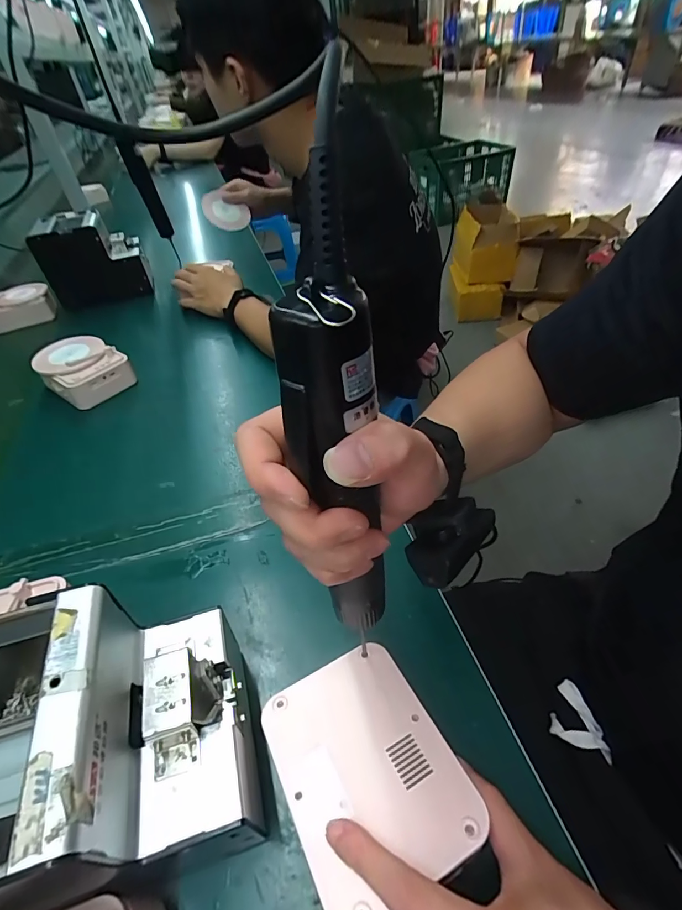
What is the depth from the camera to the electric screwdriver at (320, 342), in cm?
18.8
